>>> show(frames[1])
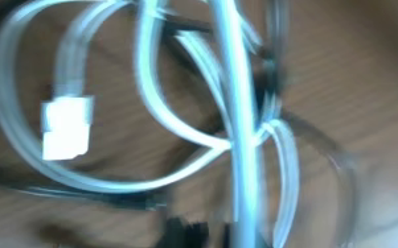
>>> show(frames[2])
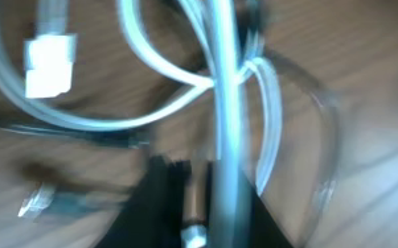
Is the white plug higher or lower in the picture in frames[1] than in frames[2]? lower
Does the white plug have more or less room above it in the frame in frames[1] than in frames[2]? more
